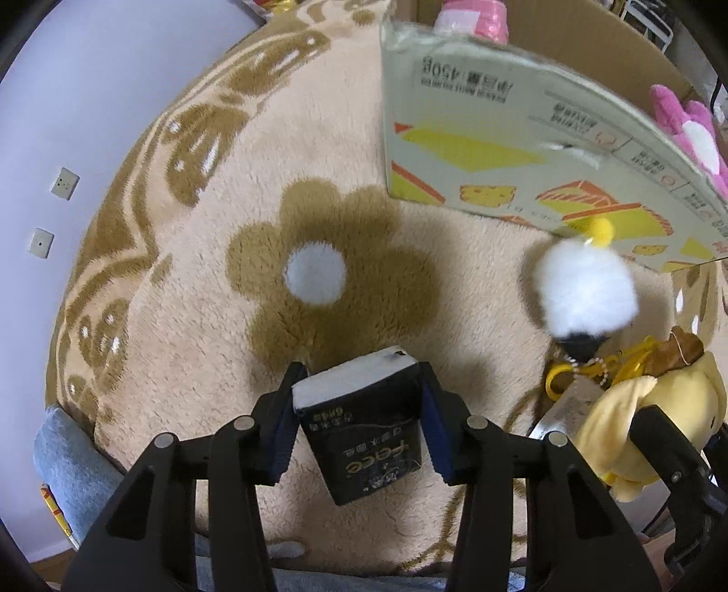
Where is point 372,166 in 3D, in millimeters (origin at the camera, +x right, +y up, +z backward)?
(7, 79, -157)

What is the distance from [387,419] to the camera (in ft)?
0.322

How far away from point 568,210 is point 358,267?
0.378 ft

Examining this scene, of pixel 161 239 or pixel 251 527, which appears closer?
pixel 251 527

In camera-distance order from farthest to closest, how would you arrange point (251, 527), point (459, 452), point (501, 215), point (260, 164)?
point (260, 164) → point (501, 215) → point (459, 452) → point (251, 527)

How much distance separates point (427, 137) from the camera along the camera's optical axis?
0.088m

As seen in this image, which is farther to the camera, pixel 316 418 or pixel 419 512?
pixel 419 512

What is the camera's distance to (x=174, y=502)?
0.146 ft

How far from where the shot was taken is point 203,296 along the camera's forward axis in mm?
147

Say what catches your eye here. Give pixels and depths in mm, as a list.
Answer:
- yellow clip (557, 380): 129 mm
- white pom-pom (584, 284): 103 mm
- black tissue pack (366, 426): 95 mm
- cardboard box (510, 150): 81 mm
- fuzzy flower rug (191, 282): 150 mm

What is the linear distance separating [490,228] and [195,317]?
0.179 metres

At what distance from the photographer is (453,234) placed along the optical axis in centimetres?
14.6

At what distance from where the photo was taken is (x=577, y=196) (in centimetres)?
9.2

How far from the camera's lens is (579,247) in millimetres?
105

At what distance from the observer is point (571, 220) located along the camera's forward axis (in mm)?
115

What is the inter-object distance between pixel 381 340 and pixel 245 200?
0.116 metres

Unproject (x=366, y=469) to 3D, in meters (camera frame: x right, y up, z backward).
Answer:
(0.003, -0.071, -0.100)

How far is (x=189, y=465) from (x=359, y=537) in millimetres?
127
